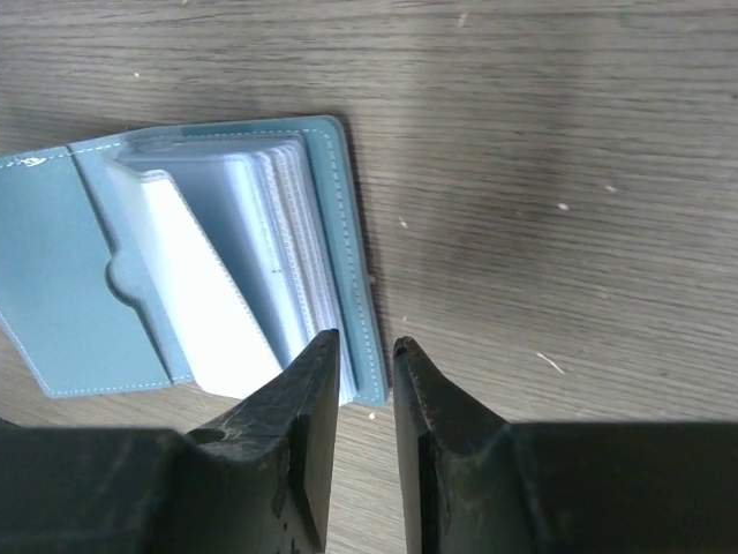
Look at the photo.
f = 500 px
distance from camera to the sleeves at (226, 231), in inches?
Looks like 5.7 in.
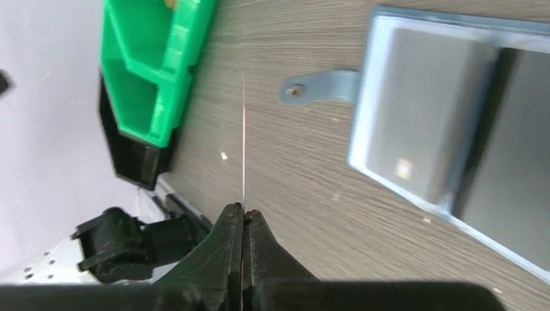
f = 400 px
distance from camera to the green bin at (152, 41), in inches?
Looks like 18.7 in.
